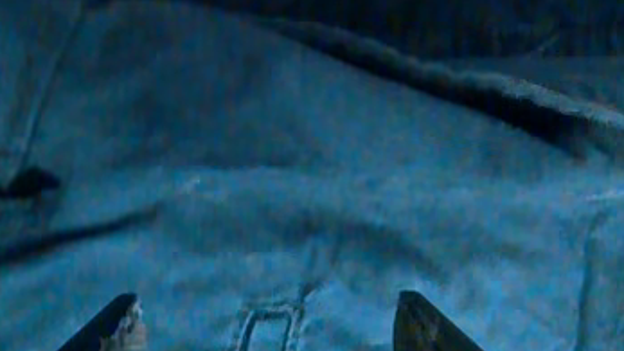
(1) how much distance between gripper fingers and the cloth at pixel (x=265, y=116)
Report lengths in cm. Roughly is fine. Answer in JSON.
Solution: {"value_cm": 6}
